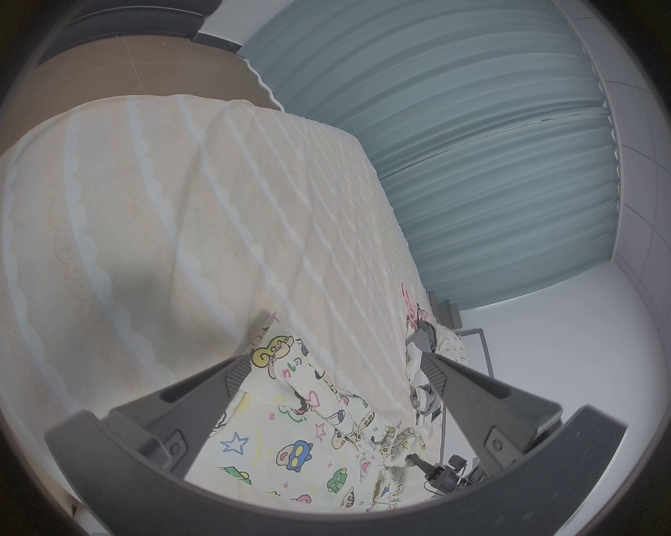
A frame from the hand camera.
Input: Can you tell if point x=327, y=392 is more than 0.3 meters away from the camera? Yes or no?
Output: no
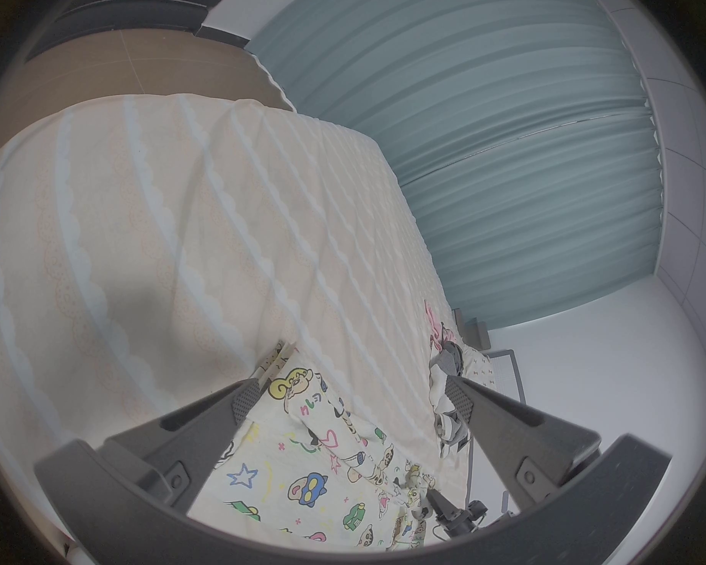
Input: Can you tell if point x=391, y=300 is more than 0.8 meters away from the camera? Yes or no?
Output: no
